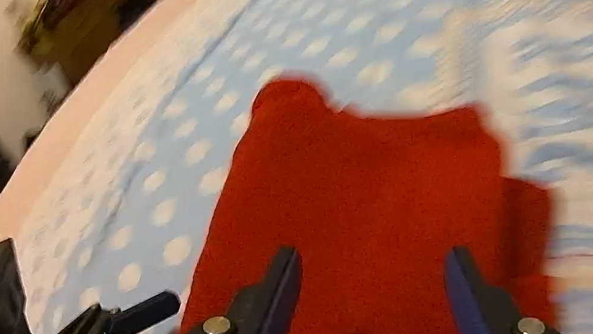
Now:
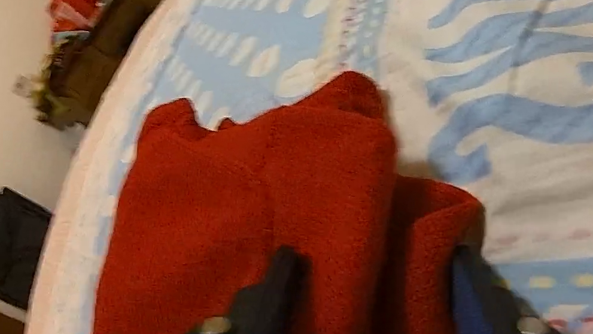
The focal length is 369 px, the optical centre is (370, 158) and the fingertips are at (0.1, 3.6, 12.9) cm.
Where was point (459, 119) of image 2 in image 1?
[537, 152]
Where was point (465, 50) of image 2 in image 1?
[541, 114]
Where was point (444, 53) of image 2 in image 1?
[527, 112]
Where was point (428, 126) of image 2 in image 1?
[520, 152]
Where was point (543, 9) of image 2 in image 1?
[588, 102]
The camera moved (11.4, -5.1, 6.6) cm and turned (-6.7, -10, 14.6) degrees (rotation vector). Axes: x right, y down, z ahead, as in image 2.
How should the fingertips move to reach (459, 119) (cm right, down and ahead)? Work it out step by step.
Match in image 1: (537, 152)
Lens distortion: too large to triangulate
Estimated depth ≈ 13.9 cm
Right of the camera ≈ 3.5 cm
Down from the camera ≈ -1.5 cm
From the fingertips = (right, down, depth) - fingertips = (3.5, -1.5, 13.9) - (0.1, 3.6, 12.9) = (3.4, -5.1, 1.0) cm
Between the fingers? no
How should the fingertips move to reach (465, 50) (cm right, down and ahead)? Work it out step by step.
Match in image 1: (541, 114)
Lens distortion: too large to triangulate
Estimated depth ≈ 15.3 cm
Right of the camera ≈ 4.2 cm
Down from the camera ≈ -4.8 cm
From the fingertips = (right, down, depth) - fingertips = (4.2, -4.8, 15.3) - (0.1, 3.6, 12.9) = (4.1, -8.4, 2.4) cm
Between the fingers? no
